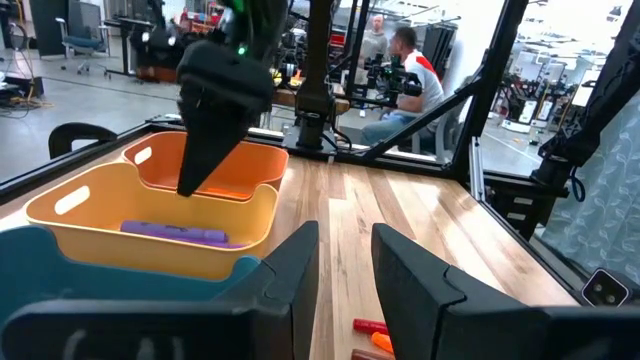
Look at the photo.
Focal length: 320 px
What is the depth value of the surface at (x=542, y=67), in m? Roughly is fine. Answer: It's 3.83m away.
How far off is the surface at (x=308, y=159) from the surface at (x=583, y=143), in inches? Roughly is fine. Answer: About 25in apart.
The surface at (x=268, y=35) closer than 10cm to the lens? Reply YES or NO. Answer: NO
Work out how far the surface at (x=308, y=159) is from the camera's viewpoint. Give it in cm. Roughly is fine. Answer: That's 76cm.
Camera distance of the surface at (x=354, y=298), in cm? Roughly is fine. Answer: It's 36cm away.
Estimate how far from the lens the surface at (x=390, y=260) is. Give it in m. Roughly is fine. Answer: I'd estimate 0.08m.
